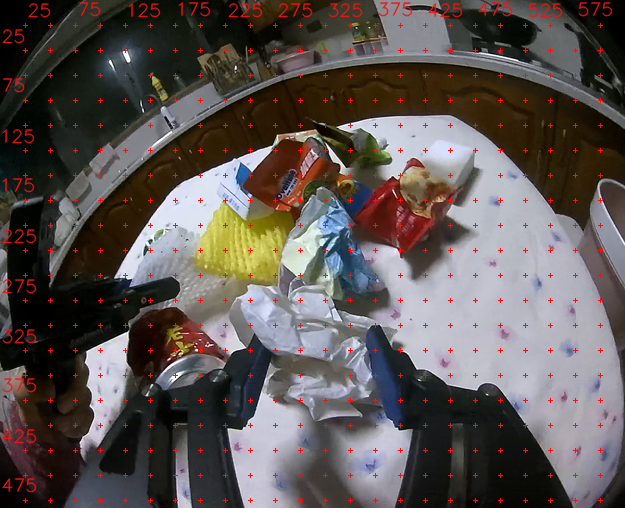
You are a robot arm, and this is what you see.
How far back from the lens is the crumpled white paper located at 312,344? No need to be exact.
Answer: 10 cm
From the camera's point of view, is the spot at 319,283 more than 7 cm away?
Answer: yes
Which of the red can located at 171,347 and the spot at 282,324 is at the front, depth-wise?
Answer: the spot at 282,324
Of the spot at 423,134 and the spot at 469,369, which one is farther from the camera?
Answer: the spot at 423,134
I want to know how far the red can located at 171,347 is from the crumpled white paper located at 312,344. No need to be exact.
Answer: 12 cm
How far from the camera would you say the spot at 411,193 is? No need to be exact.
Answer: 16 cm
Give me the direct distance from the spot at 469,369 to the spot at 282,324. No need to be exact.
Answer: 11 cm
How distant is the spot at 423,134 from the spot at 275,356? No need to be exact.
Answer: 36 cm
